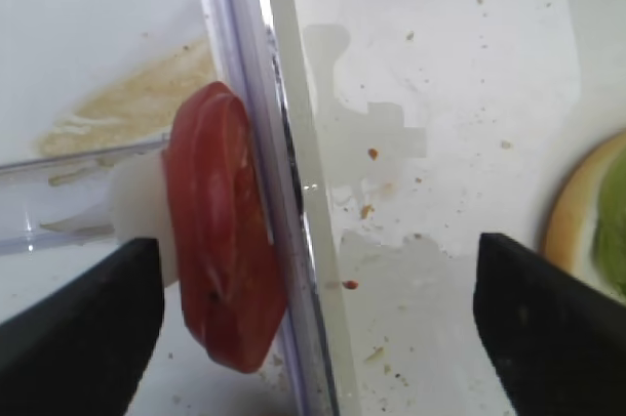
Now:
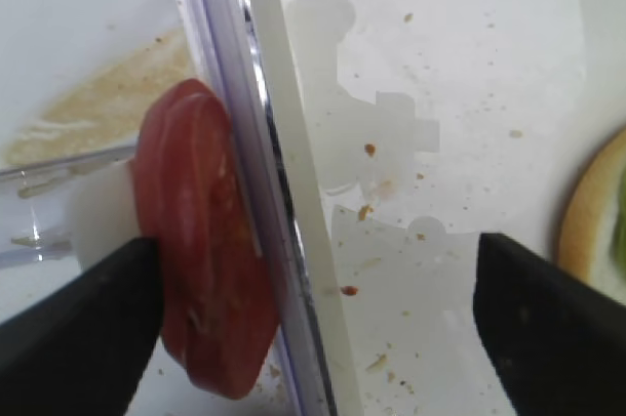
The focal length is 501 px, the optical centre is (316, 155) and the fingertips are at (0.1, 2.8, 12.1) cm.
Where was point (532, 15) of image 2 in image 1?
[522, 39]
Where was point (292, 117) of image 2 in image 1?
[303, 120]
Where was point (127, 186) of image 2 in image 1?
[159, 173]
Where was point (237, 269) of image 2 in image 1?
[253, 252]
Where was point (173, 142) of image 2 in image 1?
[206, 132]
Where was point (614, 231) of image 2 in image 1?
[594, 235]
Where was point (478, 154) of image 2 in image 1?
[472, 162]
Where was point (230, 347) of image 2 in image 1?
[245, 323]
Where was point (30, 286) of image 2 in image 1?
[56, 268]
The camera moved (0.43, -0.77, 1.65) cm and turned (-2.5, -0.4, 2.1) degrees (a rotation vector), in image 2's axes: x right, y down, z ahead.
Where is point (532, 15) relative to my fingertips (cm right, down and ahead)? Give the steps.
In image 1: (522, 39)
Lens distortion: small
With the camera's turn undone = (522, 39) rotated by (2.5, 0.4, -2.1) degrees = (524, 8)
Disparity in x = 524 − 532 = -8 px, too small to triangulate
Depth ≈ 16.6 cm
Right of the camera = (x − centre x) × depth ÷ focal length = (532 − 316) × 16.6 ÷ 501 = 7.2 cm
Down from the camera = (y − centre y) × depth ÷ focal length = (15 − 155) × 16.6 ÷ 501 = -4.6 cm
From the fingertips = (right, down, depth) − fingertips = (7.2, -4.6, 16.6) − (0.1, 2.8, 12.1) = (7.1, -7.4, 4.5) cm
Between the fingers? no
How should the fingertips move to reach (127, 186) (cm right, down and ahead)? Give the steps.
In image 1: (159, 173)
Lens distortion: small
With the camera's turn undone = (159, 173) rotated by (2.5, 0.4, -2.1) degrees = (163, 157)
Disparity in x = 163 − 127 = 36 px
Pixels from centre = 163 − 316 = -153 px
Depth = (focal length × move right − pixels from centre × move ahead) ÷ disparity = (501 × 0.43 − (-153) × 1.65) ÷ 36 = (215.43 − (-252.45)) ÷ 36 = 467.88 ÷ 36 = 13.0 cm
Right of the camera = (x − centre x) × depth ÷ focal length = (127 − 316) × 13.0 ÷ 501 = -4.9 cm
Down from the camera = (y − centre y) × depth ÷ focal length = (186 − 155) × 13.0 ÷ 501 = 0.8 cm
From the fingertips = (right, down, depth) − fingertips = (-4.9, 0.8, 13.0) − (0.1, 2.8, 12.1) = (-5.0, -2.0, 0.9) cm
Between the fingers? no
